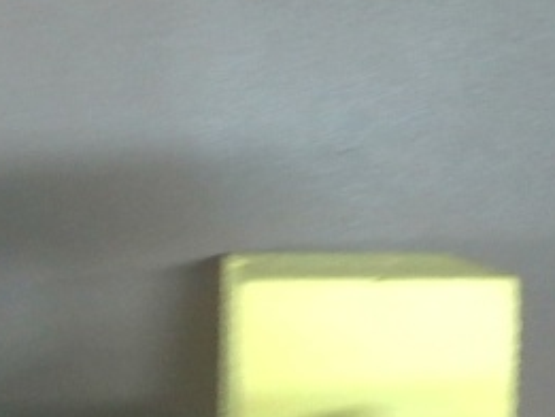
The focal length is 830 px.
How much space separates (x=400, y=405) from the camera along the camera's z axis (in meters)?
0.18

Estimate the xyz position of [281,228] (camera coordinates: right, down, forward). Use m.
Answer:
(0.001, 0.006, 0.237)

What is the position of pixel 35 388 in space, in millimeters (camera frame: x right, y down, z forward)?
(-69, 51, 233)

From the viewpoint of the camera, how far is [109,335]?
23.4 cm

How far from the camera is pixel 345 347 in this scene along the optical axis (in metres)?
0.18

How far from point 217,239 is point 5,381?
0.07m

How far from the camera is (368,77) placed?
23.8 centimetres

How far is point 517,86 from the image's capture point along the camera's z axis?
242mm

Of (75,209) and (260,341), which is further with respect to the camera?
(75,209)

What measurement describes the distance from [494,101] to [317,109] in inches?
2.05

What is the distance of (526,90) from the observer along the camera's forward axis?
0.24 metres

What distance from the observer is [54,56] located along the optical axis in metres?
0.23

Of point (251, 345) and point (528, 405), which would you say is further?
point (528, 405)

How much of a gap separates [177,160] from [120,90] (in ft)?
0.08

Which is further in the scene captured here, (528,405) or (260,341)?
(528,405)

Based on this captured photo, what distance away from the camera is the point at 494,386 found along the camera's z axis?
18.4cm

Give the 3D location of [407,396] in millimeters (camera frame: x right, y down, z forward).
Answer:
(28, 41, 185)

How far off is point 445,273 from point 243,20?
0.09 metres

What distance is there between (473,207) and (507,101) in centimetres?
3.3

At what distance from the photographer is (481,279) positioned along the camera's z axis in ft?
0.61
